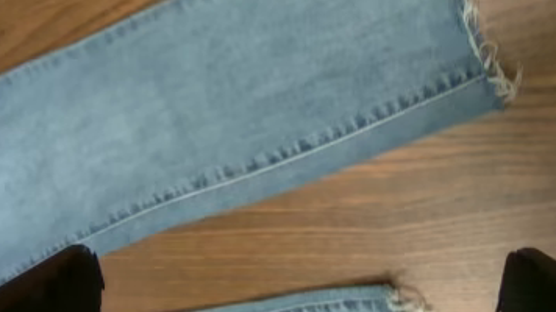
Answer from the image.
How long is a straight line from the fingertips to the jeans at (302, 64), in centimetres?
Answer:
The jeans at (302, 64) is 25.8cm away.
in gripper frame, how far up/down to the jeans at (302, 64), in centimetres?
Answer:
The gripper should go 5.9cm down.
